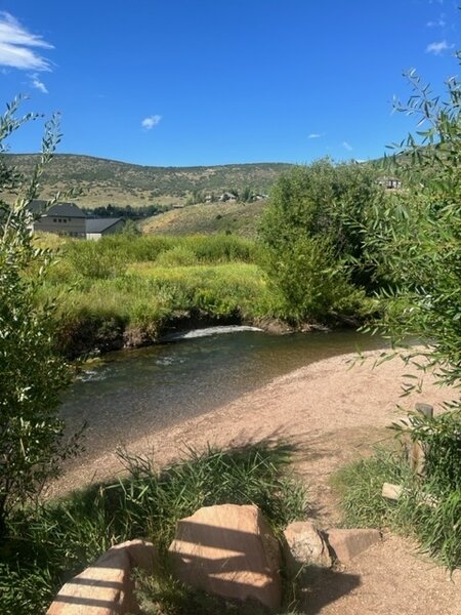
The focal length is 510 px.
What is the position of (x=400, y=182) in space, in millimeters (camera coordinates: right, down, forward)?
(1212, -889, 3637)

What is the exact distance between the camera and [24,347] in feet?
12.4

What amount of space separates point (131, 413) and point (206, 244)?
70.2 feet

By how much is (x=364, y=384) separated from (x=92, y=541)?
682 cm

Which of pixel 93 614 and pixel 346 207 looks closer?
pixel 93 614

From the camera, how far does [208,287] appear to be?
768 inches

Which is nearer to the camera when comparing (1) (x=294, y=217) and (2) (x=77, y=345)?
(2) (x=77, y=345)

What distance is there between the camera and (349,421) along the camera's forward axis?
7.48 m

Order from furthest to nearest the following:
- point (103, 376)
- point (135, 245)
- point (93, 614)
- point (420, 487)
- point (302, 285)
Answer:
point (135, 245) > point (302, 285) > point (103, 376) > point (420, 487) > point (93, 614)

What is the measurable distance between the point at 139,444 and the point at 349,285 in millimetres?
12880

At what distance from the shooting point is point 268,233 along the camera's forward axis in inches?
849

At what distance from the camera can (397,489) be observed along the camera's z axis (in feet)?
14.1

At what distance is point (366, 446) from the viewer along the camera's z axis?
20.6ft

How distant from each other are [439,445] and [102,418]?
21.2 feet

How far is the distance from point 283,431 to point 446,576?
3776 millimetres

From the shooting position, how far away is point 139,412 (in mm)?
9391

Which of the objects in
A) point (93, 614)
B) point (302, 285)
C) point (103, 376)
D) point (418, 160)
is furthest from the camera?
point (302, 285)

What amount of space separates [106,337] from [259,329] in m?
5.87

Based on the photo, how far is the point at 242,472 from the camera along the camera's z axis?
4.73m

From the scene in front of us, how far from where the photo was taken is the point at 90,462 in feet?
22.9

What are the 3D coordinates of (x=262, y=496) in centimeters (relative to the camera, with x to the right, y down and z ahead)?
(29, 167, 450)

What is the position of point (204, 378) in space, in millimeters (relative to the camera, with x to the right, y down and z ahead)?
(-604, 1647, 11773)

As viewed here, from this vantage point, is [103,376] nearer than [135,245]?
Yes
